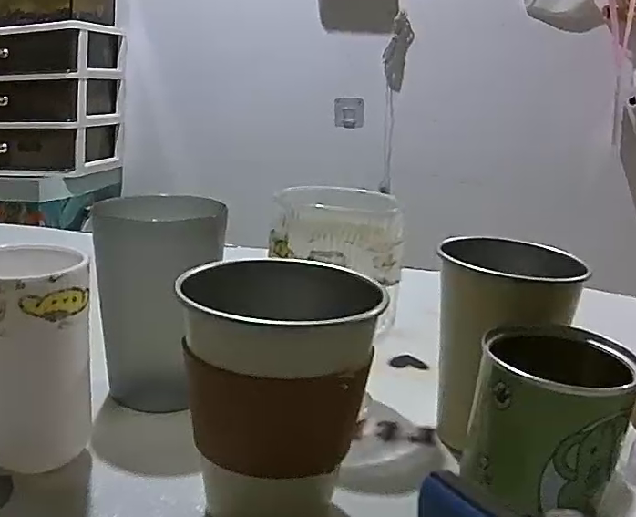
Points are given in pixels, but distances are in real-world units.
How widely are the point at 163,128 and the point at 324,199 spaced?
103.7 centimetres

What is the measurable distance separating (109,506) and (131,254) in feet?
0.42

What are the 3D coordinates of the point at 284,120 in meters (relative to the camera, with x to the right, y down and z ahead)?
(-0.061, -0.269, 1.312)

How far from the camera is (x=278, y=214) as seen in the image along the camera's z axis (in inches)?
14.11

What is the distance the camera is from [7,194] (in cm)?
111.9

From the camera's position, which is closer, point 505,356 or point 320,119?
point 505,356

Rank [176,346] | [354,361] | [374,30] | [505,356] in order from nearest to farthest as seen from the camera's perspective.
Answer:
[354,361], [505,356], [176,346], [374,30]

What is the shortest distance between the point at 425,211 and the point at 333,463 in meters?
1.07

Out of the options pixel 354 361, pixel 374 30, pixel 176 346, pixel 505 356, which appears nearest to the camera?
pixel 354 361

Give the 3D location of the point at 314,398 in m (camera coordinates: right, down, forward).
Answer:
(-0.001, 0.050, 0.242)

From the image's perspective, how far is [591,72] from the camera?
117.3cm

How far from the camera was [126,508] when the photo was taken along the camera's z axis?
280 millimetres

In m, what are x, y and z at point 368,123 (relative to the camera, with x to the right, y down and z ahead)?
(0.101, -0.258, 1.285)

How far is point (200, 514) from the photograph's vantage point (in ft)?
0.93

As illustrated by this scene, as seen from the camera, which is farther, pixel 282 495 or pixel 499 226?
pixel 499 226

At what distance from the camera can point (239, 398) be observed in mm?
244

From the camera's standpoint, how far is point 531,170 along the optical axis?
1242mm

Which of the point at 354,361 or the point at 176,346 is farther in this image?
the point at 176,346

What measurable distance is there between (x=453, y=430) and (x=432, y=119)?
984mm

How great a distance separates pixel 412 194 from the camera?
1.30 meters

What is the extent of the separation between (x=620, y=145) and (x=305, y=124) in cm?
61.2

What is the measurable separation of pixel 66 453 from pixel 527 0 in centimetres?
116.2

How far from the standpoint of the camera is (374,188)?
131.0cm
